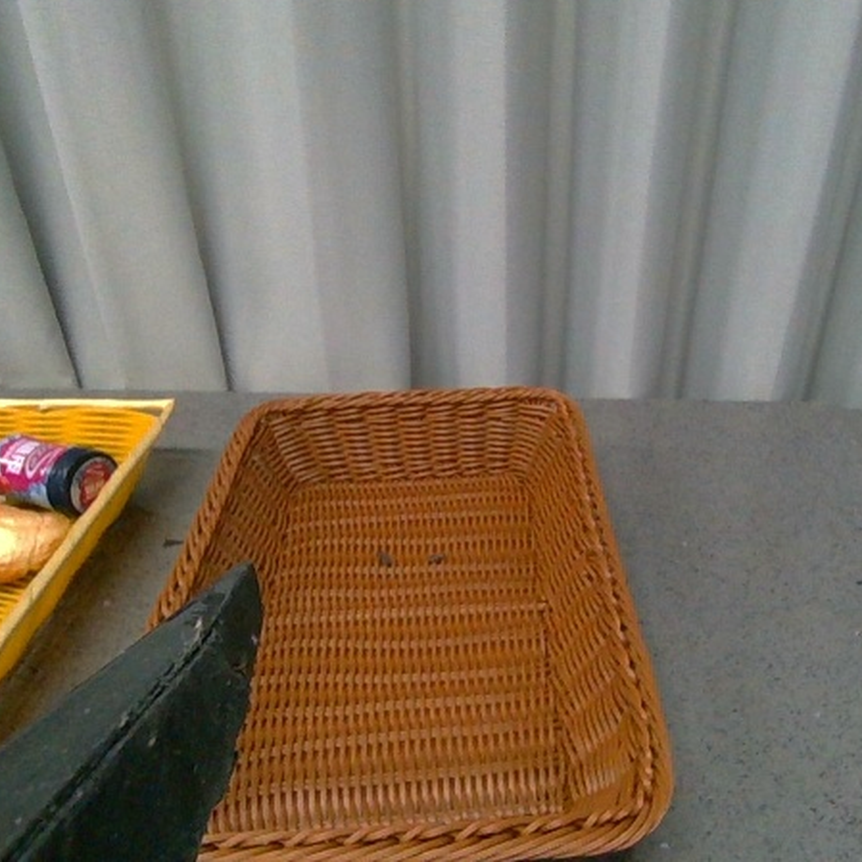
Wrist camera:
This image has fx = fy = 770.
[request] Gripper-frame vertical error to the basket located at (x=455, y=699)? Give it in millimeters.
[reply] 261 mm down
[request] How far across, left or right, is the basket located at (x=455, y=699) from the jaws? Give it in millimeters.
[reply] 31 mm left
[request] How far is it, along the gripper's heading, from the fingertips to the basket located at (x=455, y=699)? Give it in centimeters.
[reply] approximately 19.4 cm
